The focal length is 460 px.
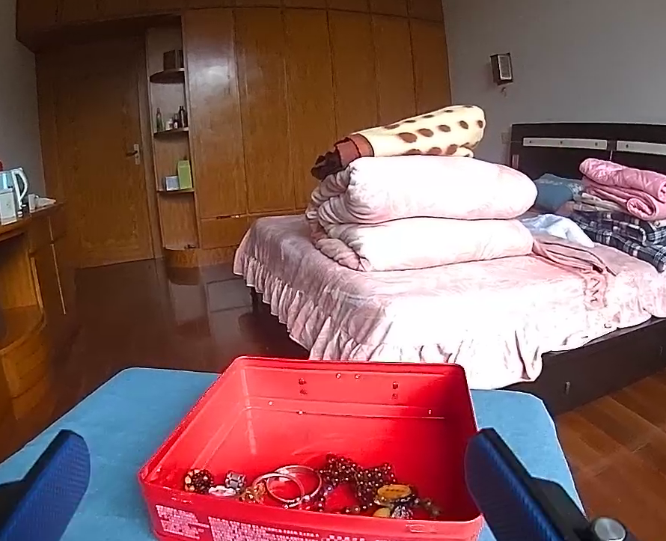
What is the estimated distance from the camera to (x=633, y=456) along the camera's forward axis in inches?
42.75

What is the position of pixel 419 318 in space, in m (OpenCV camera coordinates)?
(0.204, 0.110, 1.067)

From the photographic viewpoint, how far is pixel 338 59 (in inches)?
139.41

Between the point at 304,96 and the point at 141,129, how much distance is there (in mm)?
1416

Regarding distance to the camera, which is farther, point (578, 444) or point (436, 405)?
point (578, 444)

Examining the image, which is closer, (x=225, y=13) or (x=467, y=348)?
(x=467, y=348)

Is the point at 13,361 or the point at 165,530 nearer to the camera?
the point at 165,530

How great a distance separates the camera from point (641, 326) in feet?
4.472

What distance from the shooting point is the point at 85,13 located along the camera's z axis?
2.797 m

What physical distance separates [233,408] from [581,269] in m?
1.258

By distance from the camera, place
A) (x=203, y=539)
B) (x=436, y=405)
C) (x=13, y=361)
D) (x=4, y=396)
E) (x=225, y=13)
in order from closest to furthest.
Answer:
(x=203, y=539) < (x=436, y=405) < (x=4, y=396) < (x=13, y=361) < (x=225, y=13)

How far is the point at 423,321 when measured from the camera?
3.512 feet

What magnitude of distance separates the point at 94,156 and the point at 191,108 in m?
1.045

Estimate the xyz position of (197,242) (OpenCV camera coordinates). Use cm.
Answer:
(-105.4, -23.3, 350.6)

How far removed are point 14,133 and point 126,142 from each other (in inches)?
40.89

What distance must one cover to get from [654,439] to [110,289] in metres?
3.334

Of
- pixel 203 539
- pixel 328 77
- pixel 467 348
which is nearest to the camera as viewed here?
pixel 203 539

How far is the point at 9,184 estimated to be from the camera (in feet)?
5.610

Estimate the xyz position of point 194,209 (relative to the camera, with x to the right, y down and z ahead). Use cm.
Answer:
(-108.7, -49.4, 353.0)

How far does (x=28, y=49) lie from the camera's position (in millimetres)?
2933

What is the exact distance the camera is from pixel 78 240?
3.618 m

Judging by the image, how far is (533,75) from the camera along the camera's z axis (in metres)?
2.929

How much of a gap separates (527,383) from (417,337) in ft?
1.331
